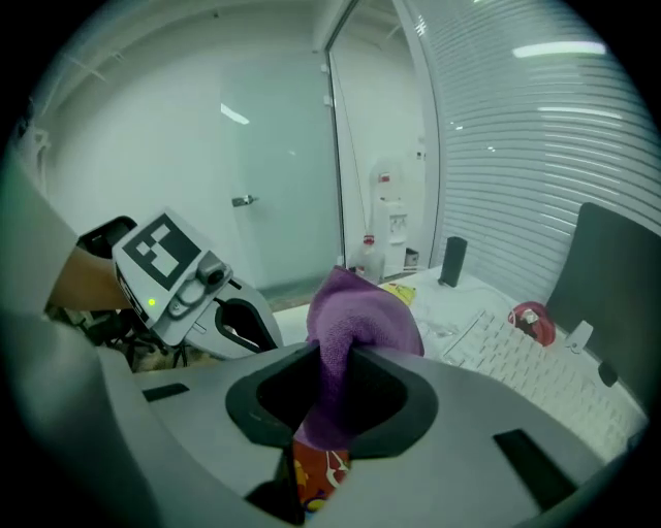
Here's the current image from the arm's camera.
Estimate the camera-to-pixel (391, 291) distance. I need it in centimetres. Around 32.2 cm.
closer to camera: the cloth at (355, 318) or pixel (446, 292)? The cloth at (355, 318).
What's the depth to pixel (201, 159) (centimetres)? Around 90.9 cm.
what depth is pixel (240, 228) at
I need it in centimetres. Around 120.1 cm.
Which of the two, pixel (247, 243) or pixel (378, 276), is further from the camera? Pixel (378, 276).
